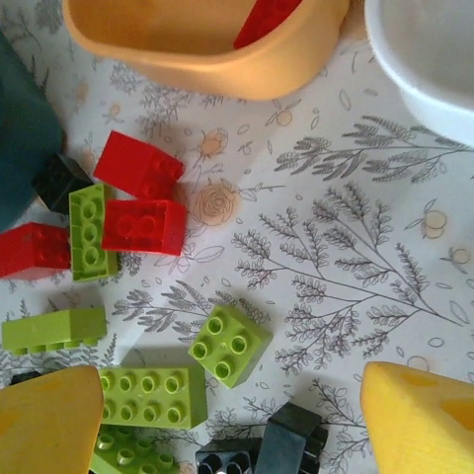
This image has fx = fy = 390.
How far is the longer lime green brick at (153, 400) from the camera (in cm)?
20.8
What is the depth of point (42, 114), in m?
0.279
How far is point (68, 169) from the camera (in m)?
0.268
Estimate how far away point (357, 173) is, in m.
0.203
